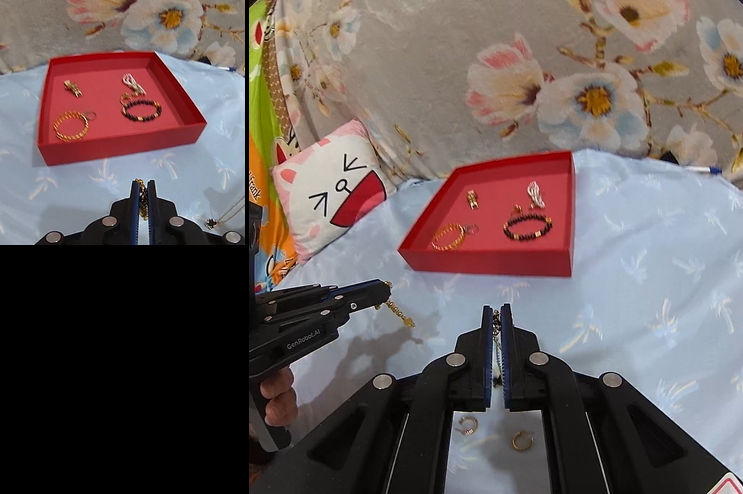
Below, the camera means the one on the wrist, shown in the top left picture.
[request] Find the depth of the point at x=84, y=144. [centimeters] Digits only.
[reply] 22.3
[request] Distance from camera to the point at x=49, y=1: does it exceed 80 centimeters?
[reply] No
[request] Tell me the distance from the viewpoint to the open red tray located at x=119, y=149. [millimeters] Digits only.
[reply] 248
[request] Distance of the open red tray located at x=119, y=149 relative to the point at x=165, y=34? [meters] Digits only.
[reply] 0.369
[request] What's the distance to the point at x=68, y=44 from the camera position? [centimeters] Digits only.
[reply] 44.7
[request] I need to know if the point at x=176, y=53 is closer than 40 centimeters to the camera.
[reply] No
